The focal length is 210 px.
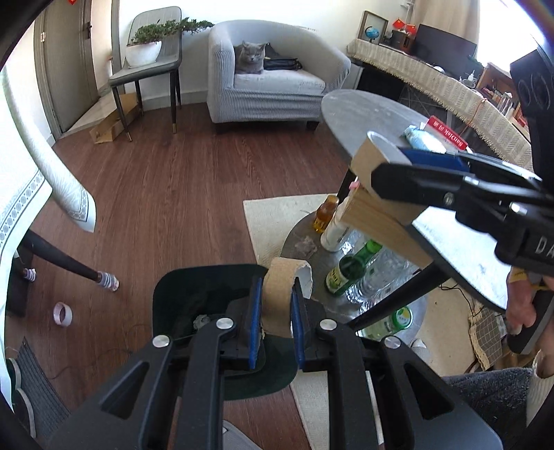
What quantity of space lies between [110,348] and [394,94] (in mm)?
2236

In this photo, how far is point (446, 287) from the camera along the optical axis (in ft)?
2.290

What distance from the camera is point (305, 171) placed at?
97.1 centimetres

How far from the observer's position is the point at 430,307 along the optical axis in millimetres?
639

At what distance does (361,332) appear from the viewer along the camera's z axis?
40.6 centimetres

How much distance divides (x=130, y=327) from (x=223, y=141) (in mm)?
953

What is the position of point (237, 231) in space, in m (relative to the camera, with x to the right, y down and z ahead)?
(-0.128, 0.007, 0.725)

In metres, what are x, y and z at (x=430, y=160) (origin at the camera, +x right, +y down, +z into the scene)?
(0.100, -0.044, 0.104)

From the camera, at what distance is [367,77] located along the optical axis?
1156mm

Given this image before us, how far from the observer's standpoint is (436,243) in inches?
5.02

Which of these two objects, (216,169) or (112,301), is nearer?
(112,301)

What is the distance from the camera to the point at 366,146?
0.102 m

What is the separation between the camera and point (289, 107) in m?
0.966

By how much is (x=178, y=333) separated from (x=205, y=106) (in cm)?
145.2

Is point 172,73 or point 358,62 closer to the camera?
point 172,73

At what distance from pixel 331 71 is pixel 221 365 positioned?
1.205 meters

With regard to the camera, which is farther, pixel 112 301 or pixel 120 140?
pixel 120 140

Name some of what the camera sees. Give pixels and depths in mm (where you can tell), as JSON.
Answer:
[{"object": "tape roll", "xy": [62, 313]}, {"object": "torn brown cardboard ring", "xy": [274, 312]}, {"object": "open black trash bin", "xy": [166, 287], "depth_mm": 332}]
